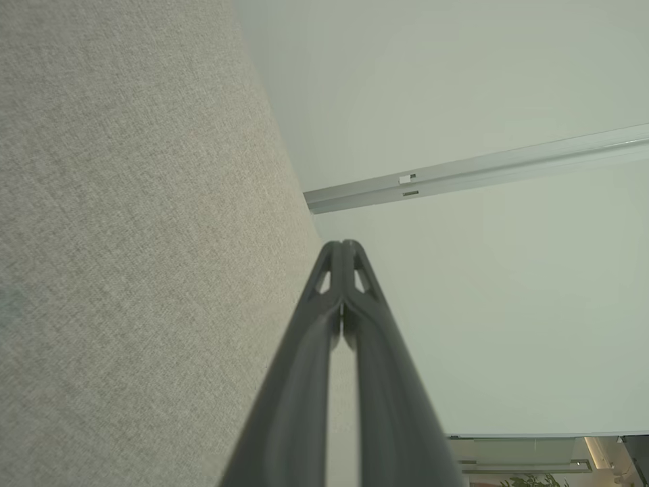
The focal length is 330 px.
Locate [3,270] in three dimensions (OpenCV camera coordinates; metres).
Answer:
(-0.122, 0.010, 0.123)

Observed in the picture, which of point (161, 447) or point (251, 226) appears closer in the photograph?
point (161, 447)

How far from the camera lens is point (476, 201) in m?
0.687

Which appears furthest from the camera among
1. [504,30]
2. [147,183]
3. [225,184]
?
[504,30]

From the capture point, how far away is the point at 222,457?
0.716 ft

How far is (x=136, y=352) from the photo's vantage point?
0.171m

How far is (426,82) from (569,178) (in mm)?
340

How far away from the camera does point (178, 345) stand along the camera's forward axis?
0.197 metres

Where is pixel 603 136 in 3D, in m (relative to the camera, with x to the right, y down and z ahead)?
(0.503, -0.193, 0.563)

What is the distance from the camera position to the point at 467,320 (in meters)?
0.846

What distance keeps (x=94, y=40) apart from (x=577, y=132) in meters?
0.713

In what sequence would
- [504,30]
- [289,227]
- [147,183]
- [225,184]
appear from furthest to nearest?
[504,30] > [289,227] > [225,184] > [147,183]

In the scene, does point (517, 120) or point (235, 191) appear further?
point (517, 120)

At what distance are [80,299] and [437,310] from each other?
2.706ft

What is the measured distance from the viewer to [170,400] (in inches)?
7.36

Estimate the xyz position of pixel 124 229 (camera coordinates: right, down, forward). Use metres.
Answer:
(-0.105, -0.007, 0.173)

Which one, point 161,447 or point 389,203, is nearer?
point 161,447

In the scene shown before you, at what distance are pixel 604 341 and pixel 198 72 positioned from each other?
1024 millimetres

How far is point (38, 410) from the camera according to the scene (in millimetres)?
129

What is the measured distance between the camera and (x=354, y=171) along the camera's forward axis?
0.713 metres

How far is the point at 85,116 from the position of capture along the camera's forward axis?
0.161 meters

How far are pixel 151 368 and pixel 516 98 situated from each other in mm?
673

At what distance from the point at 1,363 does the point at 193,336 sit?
0.323 ft
